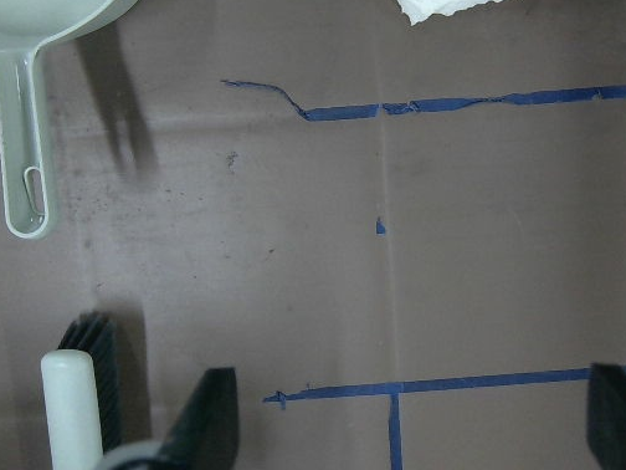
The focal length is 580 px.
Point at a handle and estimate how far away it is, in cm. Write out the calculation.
Pixel: (24, 139)
Edge pixels: (12, 51), (36, 238)
Span in the image = sqrt((36 - 12)**2 + (238 - 51)**2) = 189 px
Actual span ~ 13.0 cm
Depth = focal length * actual span / span in the image = 580 * 13.0 / 189 = 39.9 cm
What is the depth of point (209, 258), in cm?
48.0
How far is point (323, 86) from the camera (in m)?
0.458
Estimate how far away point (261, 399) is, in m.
0.500
